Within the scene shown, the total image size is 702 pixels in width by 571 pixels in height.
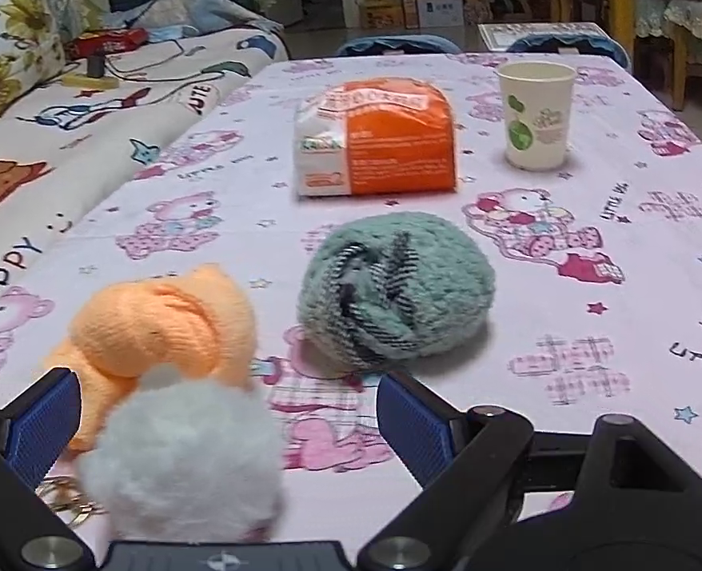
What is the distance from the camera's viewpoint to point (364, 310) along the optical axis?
0.664 feet

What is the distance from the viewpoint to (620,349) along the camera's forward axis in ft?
0.697

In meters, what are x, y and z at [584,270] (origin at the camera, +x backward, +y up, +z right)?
(-0.259, 0.005, 0.107)

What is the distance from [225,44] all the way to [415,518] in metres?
1.567

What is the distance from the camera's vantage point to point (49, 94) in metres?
1.186

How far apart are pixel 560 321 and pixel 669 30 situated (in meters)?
1.975

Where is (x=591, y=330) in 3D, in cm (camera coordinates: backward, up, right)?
(-22.3, -1.8, 9.5)

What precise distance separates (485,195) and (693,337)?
0.153m

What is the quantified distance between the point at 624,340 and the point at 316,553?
0.627 ft

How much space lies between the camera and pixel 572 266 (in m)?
0.263

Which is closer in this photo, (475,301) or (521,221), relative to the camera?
(475,301)

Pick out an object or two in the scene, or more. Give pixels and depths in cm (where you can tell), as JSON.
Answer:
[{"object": "orange-and-white tissue pack", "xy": [374, 138], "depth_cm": 32.6}, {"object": "pink bear tablecloth", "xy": [662, 370], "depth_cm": 20.0}, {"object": "orange knotted cloth", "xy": [166, 338]}, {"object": "paper cup", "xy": [538, 114], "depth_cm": 34.0}, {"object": "white fluffy pom-pom", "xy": [182, 466]}, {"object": "teal knitted ball", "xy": [390, 298], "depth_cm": 20.3}]

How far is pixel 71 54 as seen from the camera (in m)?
1.458

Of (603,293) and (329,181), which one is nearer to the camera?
(603,293)

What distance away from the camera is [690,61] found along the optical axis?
171.3 cm

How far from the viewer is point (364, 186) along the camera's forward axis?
1.110 feet

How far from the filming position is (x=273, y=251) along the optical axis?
0.297 metres

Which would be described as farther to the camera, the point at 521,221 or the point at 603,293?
the point at 521,221
